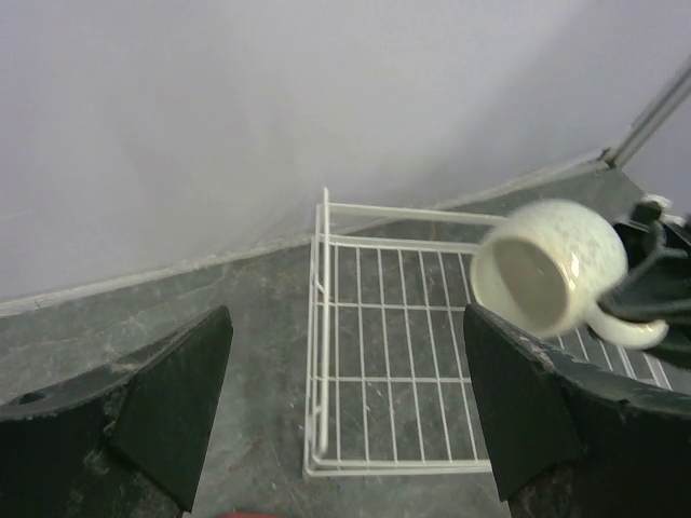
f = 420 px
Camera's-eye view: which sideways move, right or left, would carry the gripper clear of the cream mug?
Left.
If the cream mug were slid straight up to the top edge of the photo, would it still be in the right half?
Yes.
